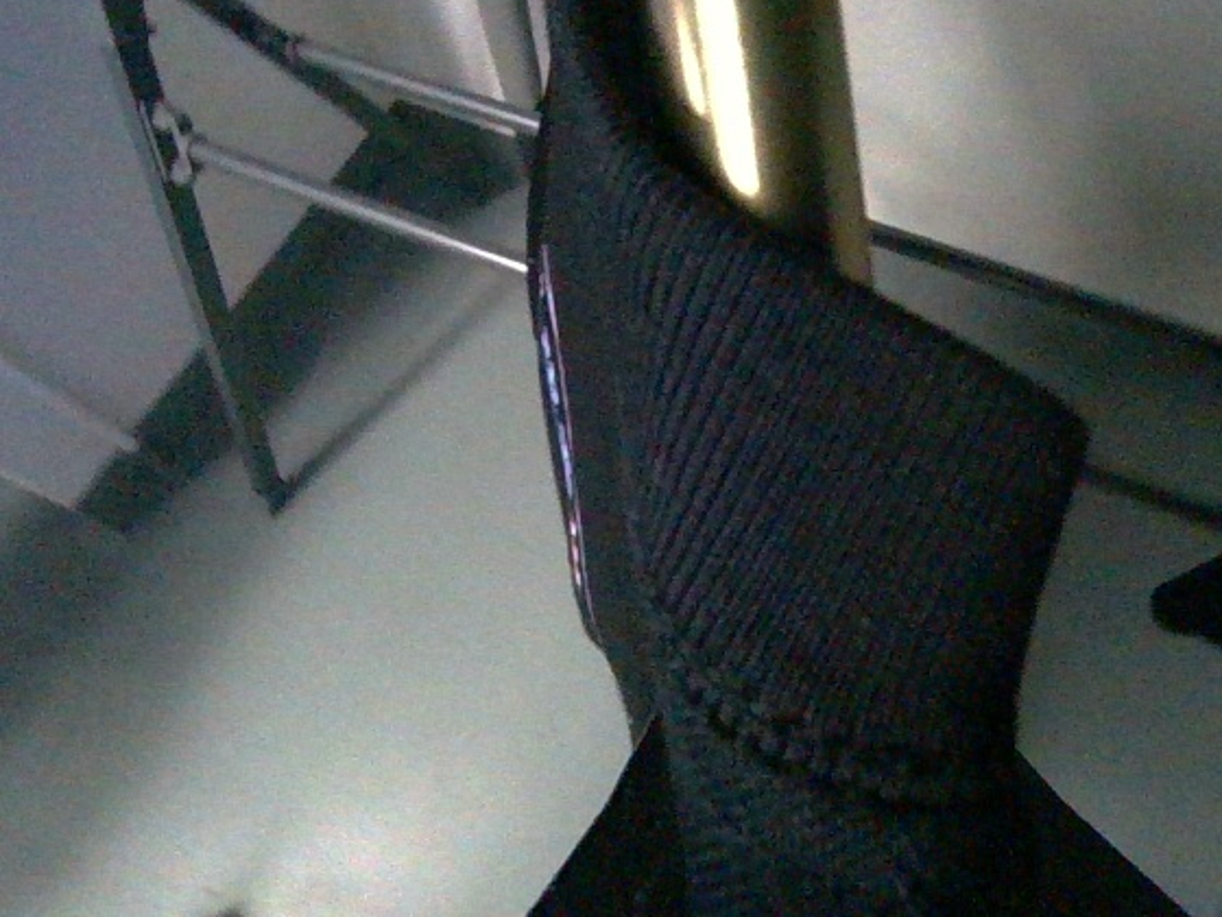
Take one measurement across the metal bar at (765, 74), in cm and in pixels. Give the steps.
Physical size ~ 1.7 cm
Edge pixels: (661, 87), (845, 65)
Size in the image = sqrt((845 - 661)**2 + (87 - 65)**2) = 185 px
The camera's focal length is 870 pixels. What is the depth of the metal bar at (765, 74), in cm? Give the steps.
Distance = focal length * physical size / size in the image = 870 * 1.7 / 185 = 8.0 cm
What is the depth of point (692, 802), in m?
0.063
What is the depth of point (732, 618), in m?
0.064
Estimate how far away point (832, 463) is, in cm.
6.1
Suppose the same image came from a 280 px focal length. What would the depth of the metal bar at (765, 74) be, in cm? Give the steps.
Distance = focal length * physical size / size in the image = 280 * 1.7 / 185 = 2.6 cm
